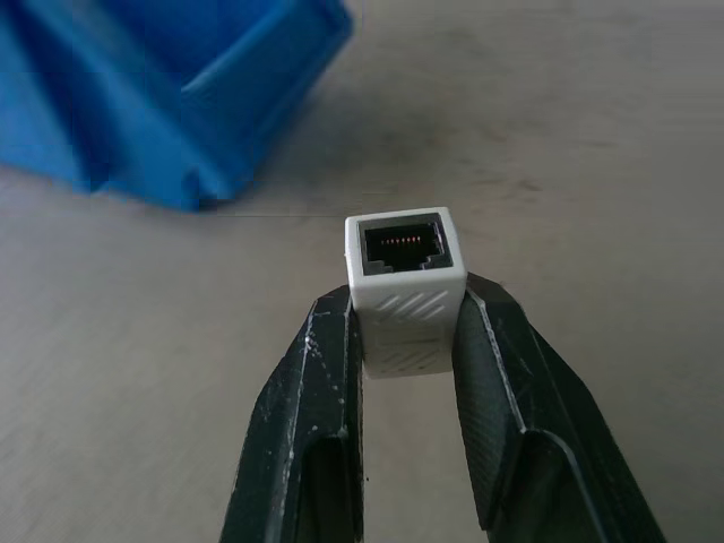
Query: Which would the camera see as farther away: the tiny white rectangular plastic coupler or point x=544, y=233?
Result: point x=544, y=233
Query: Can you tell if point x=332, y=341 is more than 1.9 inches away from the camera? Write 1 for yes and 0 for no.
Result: 1
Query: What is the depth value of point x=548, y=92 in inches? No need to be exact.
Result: 8 inches
